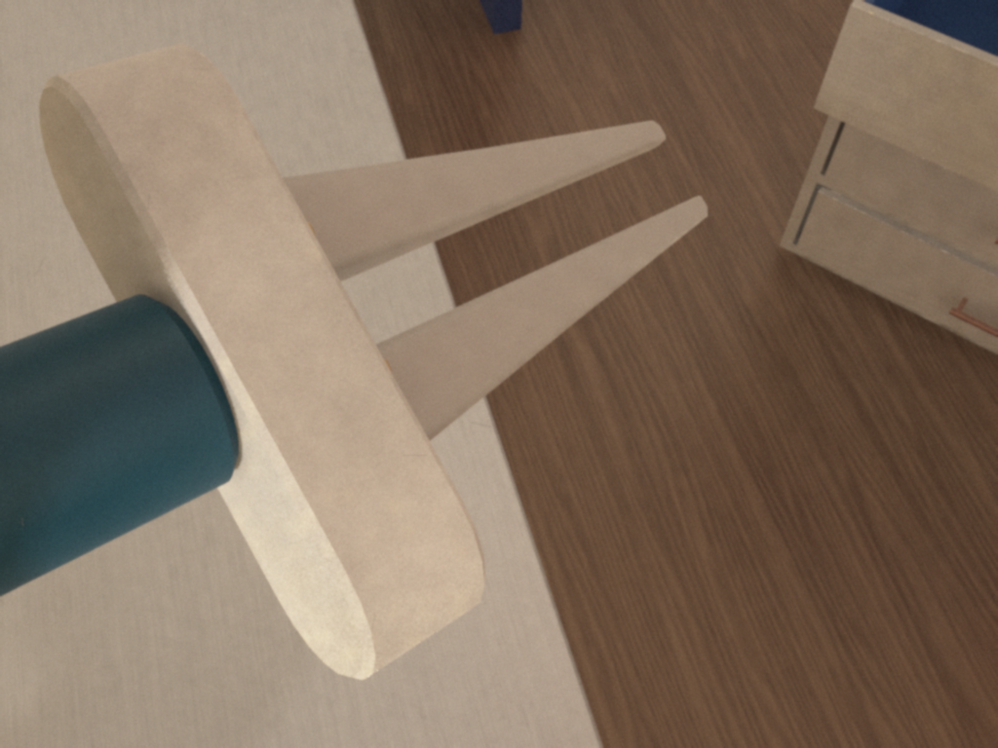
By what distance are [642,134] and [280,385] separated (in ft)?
0.46

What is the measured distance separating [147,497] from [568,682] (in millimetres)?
362

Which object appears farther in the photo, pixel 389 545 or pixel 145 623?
pixel 145 623

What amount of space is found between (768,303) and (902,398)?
239 mm

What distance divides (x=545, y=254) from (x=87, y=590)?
117.1 centimetres

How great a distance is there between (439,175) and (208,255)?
71 millimetres

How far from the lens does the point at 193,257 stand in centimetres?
20.8

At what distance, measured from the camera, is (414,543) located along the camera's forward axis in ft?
0.69

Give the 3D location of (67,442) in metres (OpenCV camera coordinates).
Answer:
(-0.078, 0.012, 0.190)

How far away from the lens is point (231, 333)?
0.21 m

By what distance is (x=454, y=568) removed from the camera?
21.6 cm

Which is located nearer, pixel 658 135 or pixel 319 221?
pixel 319 221

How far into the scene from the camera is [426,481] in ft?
0.71

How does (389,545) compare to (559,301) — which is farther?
(559,301)

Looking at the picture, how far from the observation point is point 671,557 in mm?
1377

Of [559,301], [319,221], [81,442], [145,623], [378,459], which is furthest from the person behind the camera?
[145,623]

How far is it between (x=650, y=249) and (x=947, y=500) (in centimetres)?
129.2

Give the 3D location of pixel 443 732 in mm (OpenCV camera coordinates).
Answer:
(-27, 175, 511)

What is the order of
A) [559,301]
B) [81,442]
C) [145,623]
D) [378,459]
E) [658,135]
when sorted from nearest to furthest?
[81,442] < [378,459] < [559,301] < [658,135] < [145,623]

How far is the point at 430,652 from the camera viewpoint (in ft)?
1.75

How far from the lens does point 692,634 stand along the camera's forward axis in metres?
1.32

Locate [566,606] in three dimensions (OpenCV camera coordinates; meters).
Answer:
(0.086, 0.296, 1.339)

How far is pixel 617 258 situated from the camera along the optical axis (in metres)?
0.28
